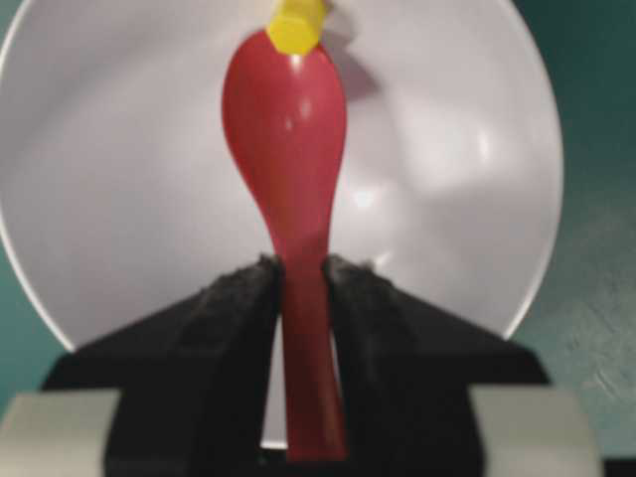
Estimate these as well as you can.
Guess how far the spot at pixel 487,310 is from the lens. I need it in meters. 0.183 m.
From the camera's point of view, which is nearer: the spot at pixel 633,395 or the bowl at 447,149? The bowl at 447,149.
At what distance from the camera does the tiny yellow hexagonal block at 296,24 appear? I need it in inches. 7.0 in.
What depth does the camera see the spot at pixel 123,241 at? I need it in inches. 8.5 in.
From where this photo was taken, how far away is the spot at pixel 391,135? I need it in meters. 0.214 m.
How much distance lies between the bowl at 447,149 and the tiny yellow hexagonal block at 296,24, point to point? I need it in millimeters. 60 mm.
